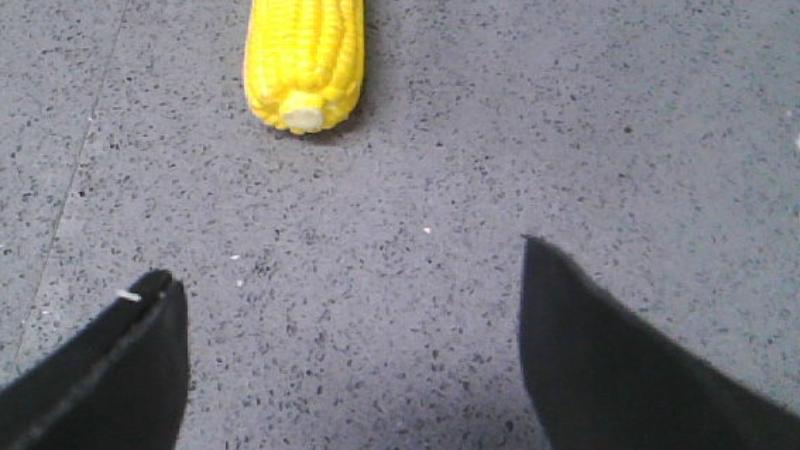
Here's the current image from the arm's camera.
Relative to the end effector, the corn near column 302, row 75 falls on the left.
Projected onto the approach axis, the distance from the fingertips to the corn comes to 16 cm.
